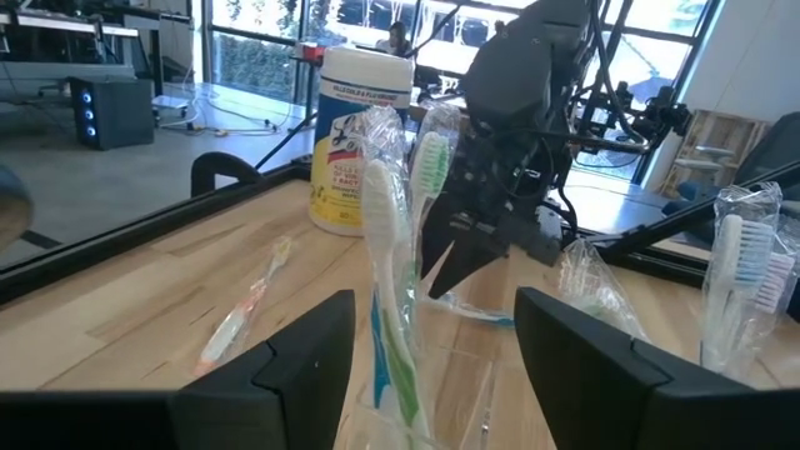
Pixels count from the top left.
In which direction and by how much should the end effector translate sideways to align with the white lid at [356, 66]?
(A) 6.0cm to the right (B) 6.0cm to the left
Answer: (B) 6.0cm to the left
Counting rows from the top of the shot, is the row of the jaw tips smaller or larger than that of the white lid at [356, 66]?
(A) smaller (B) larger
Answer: (B) larger
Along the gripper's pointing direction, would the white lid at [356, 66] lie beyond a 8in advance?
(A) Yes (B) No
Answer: (A) Yes
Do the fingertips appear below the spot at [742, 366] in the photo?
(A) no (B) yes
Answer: (A) no
